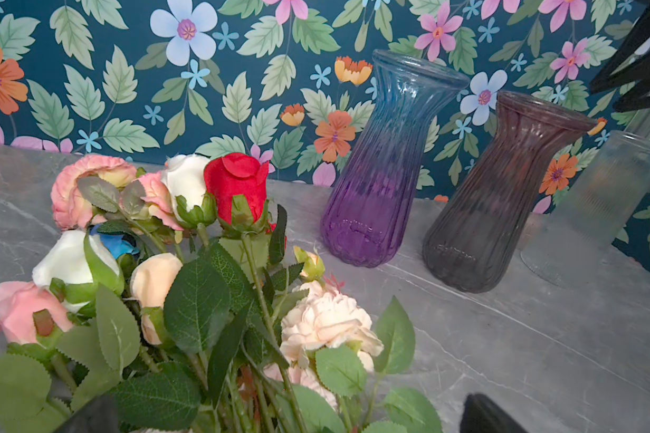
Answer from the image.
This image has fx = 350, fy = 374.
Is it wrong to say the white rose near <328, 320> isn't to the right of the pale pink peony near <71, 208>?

yes

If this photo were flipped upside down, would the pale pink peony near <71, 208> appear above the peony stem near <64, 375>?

no

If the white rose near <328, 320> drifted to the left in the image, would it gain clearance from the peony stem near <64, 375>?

no

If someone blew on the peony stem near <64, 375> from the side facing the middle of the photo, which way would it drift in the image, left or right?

left

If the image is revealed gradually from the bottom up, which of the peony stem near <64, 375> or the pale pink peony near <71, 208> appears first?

the peony stem

